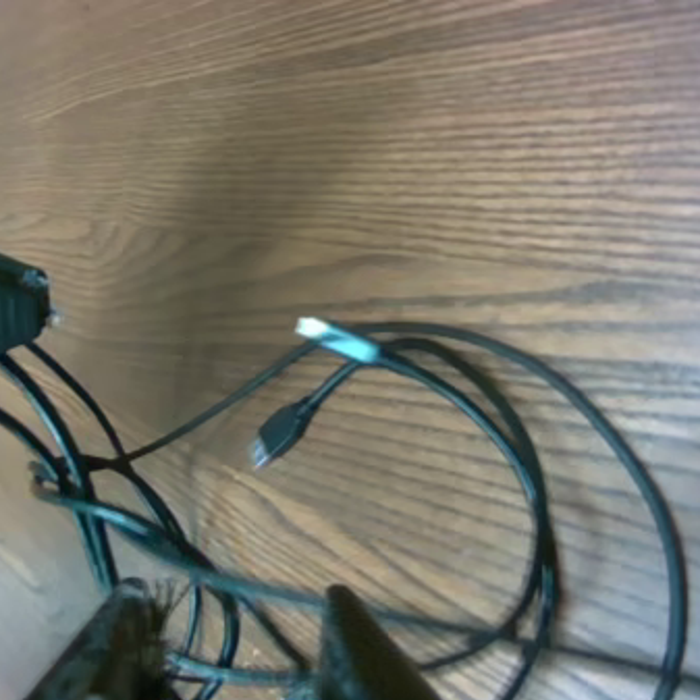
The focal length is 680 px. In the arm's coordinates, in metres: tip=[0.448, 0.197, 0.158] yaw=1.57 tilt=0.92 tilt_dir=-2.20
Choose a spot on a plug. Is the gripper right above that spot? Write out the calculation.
Plug: pixel (281, 433)
Spot straight below the gripper: (642, 507)
Error right in the picture ~ -0.160 m
Error up in the picture ~ 0.018 m
Picture right, in the arm's axes = (cos(yaw), sin(yaw)) = (cos(1.57), sin(1.57)) = (0.001, 1.000)
Picture up, in the arm's axes = (-sin(yaw), cos(yaw)) = (-1.000, 0.001)
Move = error right * picture right + error up * picture up = -0.160 * (0.001, 1.000) + 0.018 * (-1.000, 0.001) = (-0.018, -0.160) m
Target = tip + move = (0.448, 0.197) + (-0.018, -0.160) = (0.430, 0.037) m
Distance to move = sqrt((-0.018)**2 + (-0.160)**2) = 0.161 m
Lined up (within 0.02 m)? 0.161 >= 0.02, so no
